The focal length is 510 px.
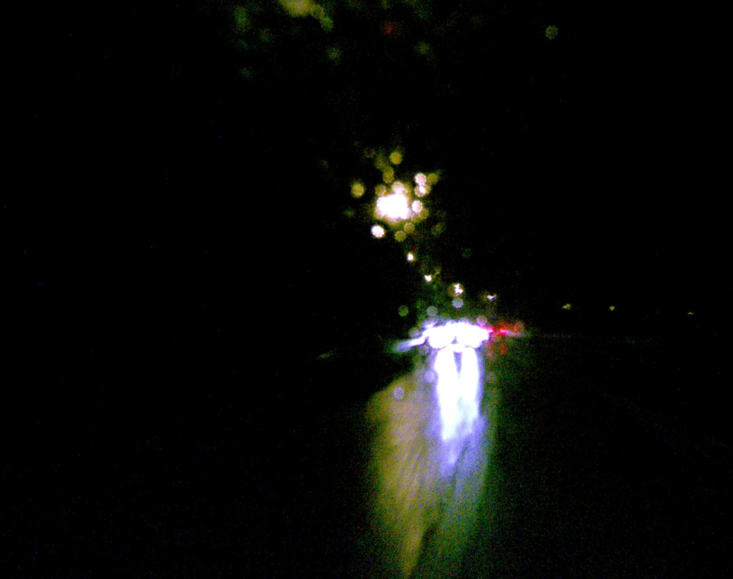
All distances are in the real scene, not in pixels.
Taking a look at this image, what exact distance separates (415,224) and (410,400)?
26.5 metres

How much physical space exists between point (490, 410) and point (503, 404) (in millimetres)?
644

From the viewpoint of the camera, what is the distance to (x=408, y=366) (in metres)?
18.0

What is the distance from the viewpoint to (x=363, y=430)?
841 centimetres

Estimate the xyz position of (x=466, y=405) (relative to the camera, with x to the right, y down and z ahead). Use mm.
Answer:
(1912, 2291, 9946)

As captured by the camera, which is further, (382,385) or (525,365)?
(525,365)

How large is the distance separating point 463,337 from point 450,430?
81.2 feet

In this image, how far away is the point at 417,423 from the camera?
335 inches

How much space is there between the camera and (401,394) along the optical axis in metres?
12.2

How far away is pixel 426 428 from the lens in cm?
803

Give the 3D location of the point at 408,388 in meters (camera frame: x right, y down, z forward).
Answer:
(1.02, 2.55, 13.29)

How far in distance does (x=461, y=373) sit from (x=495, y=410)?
741 cm

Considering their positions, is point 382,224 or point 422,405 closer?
point 422,405

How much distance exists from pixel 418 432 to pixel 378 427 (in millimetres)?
923

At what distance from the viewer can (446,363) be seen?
20.2 m

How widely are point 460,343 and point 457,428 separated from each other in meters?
24.7

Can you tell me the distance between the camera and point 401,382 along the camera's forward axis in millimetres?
14338

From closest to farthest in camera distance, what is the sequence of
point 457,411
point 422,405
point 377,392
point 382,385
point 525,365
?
point 457,411 < point 422,405 < point 377,392 < point 382,385 < point 525,365

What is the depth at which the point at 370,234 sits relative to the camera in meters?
13.6

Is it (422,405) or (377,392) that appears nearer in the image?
(422,405)

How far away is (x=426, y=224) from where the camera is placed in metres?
37.3

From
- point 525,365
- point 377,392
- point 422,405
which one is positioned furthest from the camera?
point 525,365

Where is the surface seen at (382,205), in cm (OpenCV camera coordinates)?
(42, -216, 1375)
